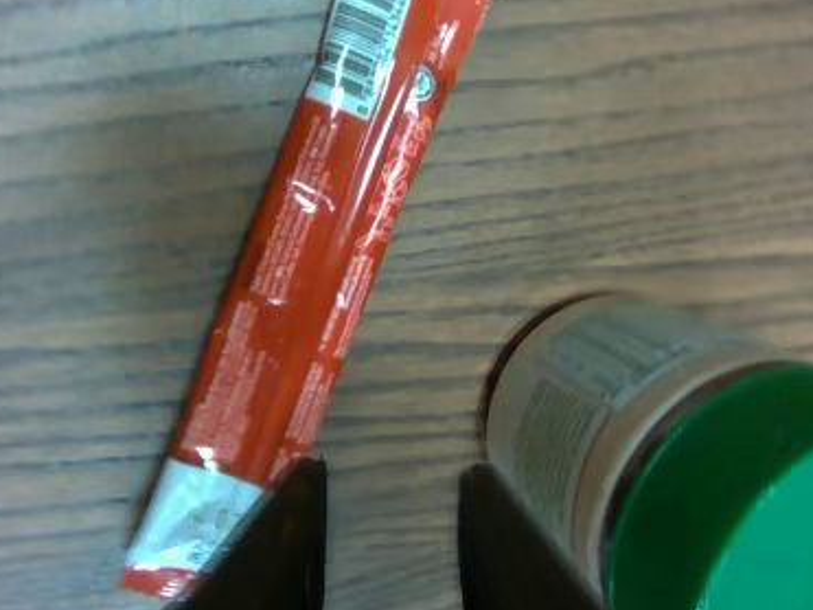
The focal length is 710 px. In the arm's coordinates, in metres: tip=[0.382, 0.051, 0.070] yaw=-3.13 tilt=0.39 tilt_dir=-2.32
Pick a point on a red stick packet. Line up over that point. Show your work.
Red stick packet: pixel (329, 198)
Where the gripper would land: (320, 350)
Offset right in the picture ~ 0.002 m
Offset up in the picture ~ 0.034 m
Picture right, in the arm's axes = (cos(yaw), sin(yaw)) = (cos(-3.13), sin(-3.13)) = (-1.000, -0.012)
Picture up, in the arm's axes = (-sin(yaw), cos(yaw)) = (0.012, -1.000)
Move = offset right * picture right + offset up * picture up = 0.002 * (-1.000, -0.012) + 0.034 * (0.012, -1.000) = (-0.002, -0.034) m
Goal = tip + move = (0.382, 0.051) + (-0.002, -0.034) = (0.380, 0.017) m
Distance to move = sqrt((-0.002)**2 + (-0.034)**2) = 0.034 m
Already lined up (within 0.02 m)? 0.034 >= 0.02, so no
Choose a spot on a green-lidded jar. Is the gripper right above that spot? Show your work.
Green-lidded jar: pixel (757, 483)
Where the gripper would land: (320, 350)
Offset right in the picture ~ 0.053 m
Offset up in the picture ~ -0.002 m
Picture right, in the arm's axes = (cos(yaw), sin(yaw)) = (cos(-3.13), sin(-3.13)) = (-1.000, -0.012)
Picture up, in the arm's axes = (-sin(yaw), cos(yaw)) = (0.012, -1.000)
Move = offset right * picture right + offset up * picture up = 0.053 * (-1.000, -0.012) + (-0.002) * (0.012, -1.000) = (-0.053, 0.001) m
Goal = tip + move = (0.382, 0.051) + (-0.053, 0.001) = (0.329, 0.052) m
Distance to move = sqrt((-0.053)**2 + 0.001**2) = 0.053 m
Lined up (within 0.02 m)? 0.053 >= 0.02, so no
